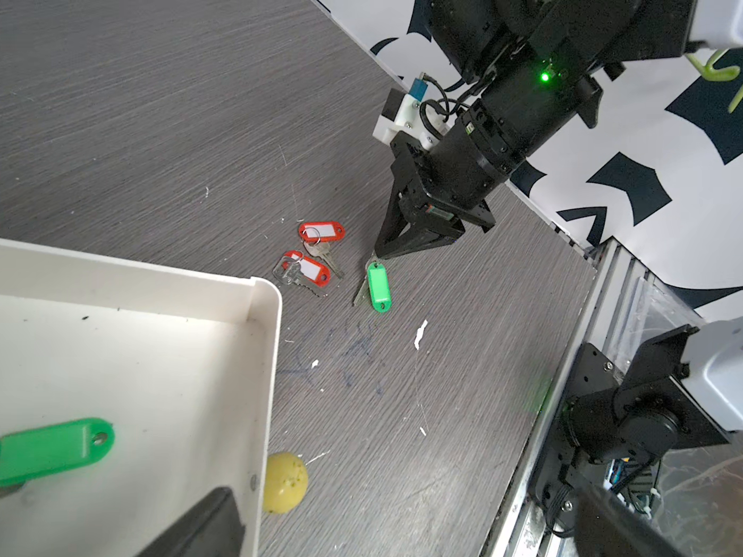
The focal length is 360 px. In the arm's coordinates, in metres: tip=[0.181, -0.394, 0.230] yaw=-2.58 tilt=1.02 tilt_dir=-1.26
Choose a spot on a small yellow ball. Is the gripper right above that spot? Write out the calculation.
Small yellow ball: at (285, 481)
Where the gripper would land: (298, 515)
Offset right in the image ≈ -0.021 m
Offset up in the image ≈ 0.013 m
Image right, in the arm's axes = (cos(yaw), sin(yaw)) = (cos(-2.58), sin(-2.58)) = (-0.846, -0.533)
Image up, in the arm's axes = (-sin(yaw), cos(yaw)) = (0.533, -0.846)
Move = offset right × image right + offset up × image up = -0.021 × (-0.846, -0.533) + 0.013 × (0.533, -0.846) = (0.025, 0.000) m
New position = tip + move = (0.181, -0.394) + (0.025, 0.000) = (0.206, -0.394) m
Length of the move = √(0.025² + 0.000²) = 0.025 m
Lined up (within 0.02 m)? 0.025 ≥ 0.02, so no
